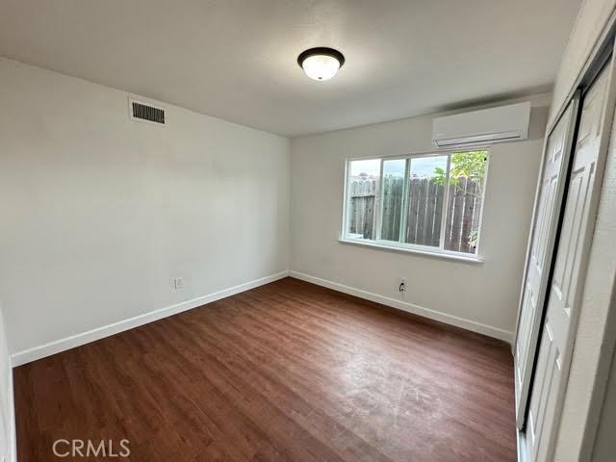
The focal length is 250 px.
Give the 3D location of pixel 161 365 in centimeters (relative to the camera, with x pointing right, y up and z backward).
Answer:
(-126, -115, -214)

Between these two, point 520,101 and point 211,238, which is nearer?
point 520,101

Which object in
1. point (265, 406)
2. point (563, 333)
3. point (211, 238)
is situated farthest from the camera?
point (211, 238)

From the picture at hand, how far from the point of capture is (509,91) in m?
2.25

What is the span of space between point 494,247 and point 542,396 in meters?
1.69

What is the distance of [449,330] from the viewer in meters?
2.79

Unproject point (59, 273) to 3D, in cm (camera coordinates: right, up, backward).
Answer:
(-223, -38, -223)

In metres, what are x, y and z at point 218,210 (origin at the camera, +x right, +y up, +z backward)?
(-1.23, 0.28, -3.39)

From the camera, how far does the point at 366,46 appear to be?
1.64m

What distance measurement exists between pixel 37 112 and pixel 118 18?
129 cm

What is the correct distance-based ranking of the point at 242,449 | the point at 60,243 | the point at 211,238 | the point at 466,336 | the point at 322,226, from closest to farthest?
the point at 242,449 → the point at 60,243 → the point at 466,336 → the point at 211,238 → the point at 322,226

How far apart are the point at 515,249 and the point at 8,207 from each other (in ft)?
14.7

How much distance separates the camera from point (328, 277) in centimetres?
403

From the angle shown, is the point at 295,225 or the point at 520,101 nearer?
the point at 520,101

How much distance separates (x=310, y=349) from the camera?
2.40m

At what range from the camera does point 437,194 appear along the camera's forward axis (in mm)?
2986

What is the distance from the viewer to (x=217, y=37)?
158 centimetres

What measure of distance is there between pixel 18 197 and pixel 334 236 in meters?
3.35

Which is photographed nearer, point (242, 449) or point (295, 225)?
point (242, 449)

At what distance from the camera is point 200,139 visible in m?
3.09

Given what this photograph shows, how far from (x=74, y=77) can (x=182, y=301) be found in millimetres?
2454

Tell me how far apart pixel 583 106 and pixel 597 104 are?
1.06 ft

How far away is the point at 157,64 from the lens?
1934mm
